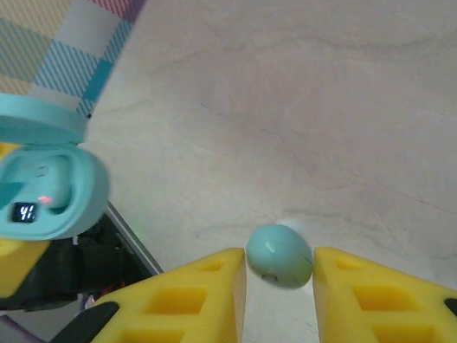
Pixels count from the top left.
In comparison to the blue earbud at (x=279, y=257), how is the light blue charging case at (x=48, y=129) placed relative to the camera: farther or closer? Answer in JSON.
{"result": "farther"}

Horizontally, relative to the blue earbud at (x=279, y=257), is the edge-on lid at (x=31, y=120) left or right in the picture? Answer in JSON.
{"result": "left"}

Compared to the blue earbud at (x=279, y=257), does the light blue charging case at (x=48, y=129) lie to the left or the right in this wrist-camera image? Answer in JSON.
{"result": "left"}

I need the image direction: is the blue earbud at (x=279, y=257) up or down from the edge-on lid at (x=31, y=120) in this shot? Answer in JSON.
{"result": "down"}

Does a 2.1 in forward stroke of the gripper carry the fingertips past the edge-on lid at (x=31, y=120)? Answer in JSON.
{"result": true}

